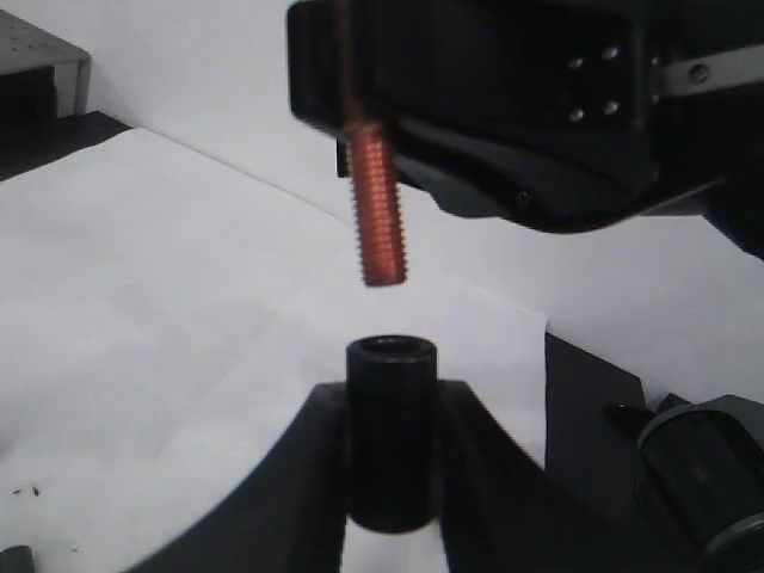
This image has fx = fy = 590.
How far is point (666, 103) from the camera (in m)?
0.141
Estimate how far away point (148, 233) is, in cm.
58.8
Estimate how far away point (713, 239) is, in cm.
60.4
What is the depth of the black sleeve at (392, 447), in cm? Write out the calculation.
True size ≈ 3.6 cm
Endpoints: (392, 336), (392, 533)
Size in pixels = 533 - 336 = 197 px
Distance = focal length · true size / size in pixels = 590 · 3.6 / 197 = 10.8 cm
